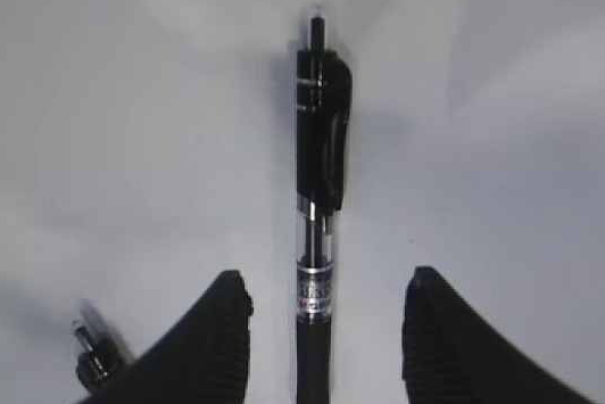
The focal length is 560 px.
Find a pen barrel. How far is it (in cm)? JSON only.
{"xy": [314, 334], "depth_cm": 18.0}
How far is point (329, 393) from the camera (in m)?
0.198
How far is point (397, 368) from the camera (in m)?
0.193
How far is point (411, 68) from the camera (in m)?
0.162
